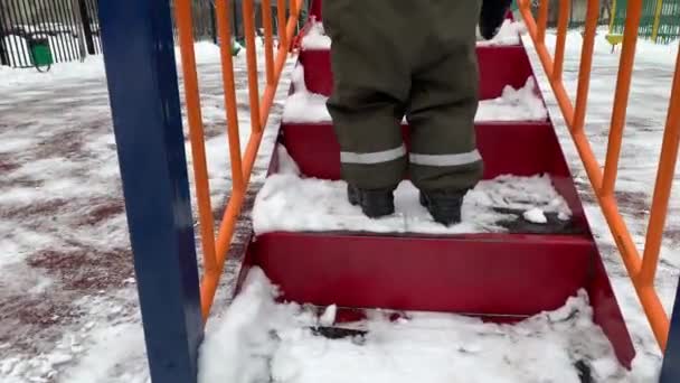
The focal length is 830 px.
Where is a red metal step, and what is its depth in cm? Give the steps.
Position in the image: (445, 257)
Opposite edges: (257, 236), (596, 250)
Apparent size = sqrt((596 - 257)**2 + (250 - 236)**2) = 339 px
Physical size ~ 55.0 cm
Distance = focal length * physical size / apparent size = 830 * 55.0 / 339 = 134.7 cm
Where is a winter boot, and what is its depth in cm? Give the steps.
Position in the image: (372, 201)
Opposite edges: (347, 193), (394, 207)
Apparent size = sqrt((394 - 347)**2 + (207 - 193)**2) = 49 px
Physical size ~ 8.3 cm
Distance = focal length * physical size / apparent size = 830 * 8.3 / 49 = 140.6 cm
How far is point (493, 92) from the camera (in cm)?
180.7
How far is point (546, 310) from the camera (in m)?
1.330
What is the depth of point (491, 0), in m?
1.470
